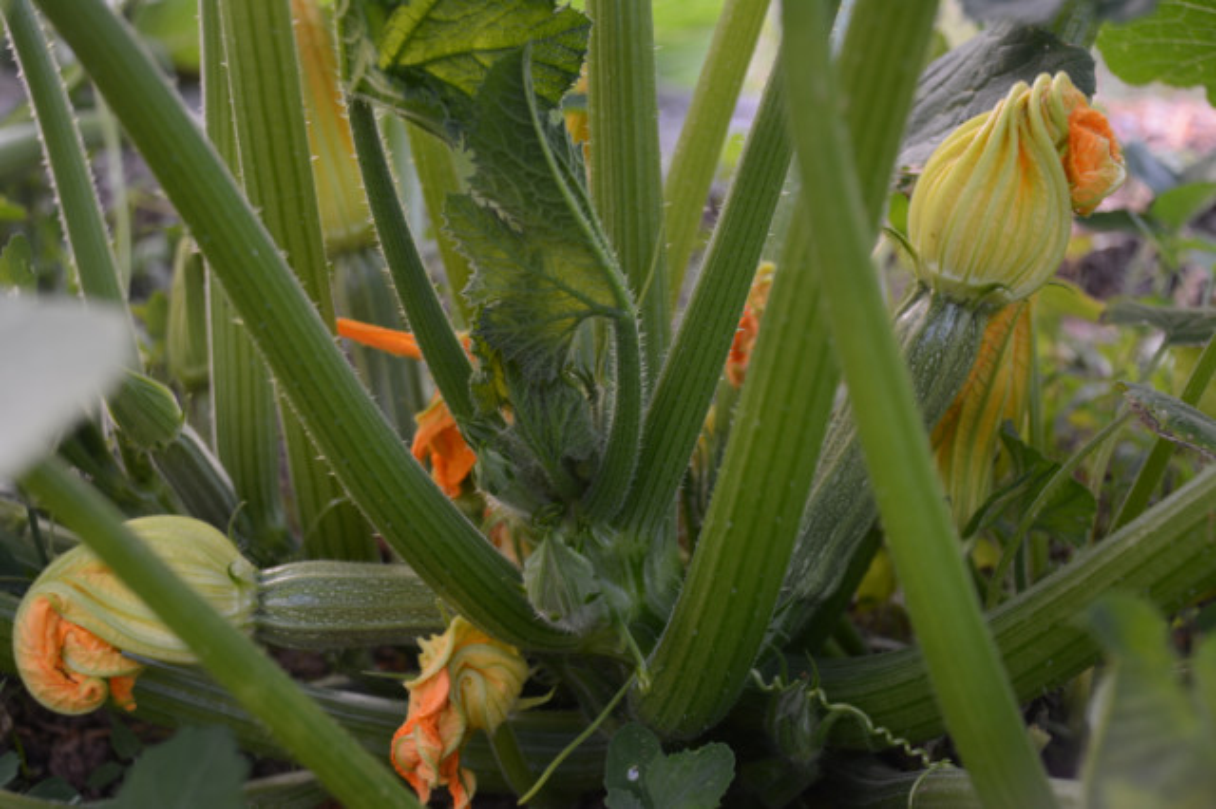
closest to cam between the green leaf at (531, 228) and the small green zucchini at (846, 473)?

green leaf

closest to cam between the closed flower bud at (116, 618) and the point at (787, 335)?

point at (787, 335)

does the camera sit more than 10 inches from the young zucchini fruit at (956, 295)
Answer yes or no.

Yes.

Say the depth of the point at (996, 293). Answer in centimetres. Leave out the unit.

62.8

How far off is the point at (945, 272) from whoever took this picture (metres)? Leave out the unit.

0.631

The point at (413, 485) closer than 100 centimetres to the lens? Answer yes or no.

Yes.

